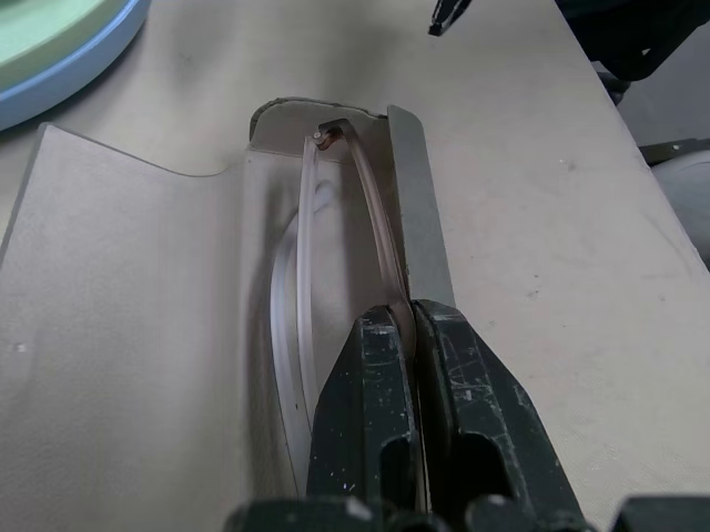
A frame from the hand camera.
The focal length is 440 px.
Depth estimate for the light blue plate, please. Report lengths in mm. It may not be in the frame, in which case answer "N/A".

167 mm

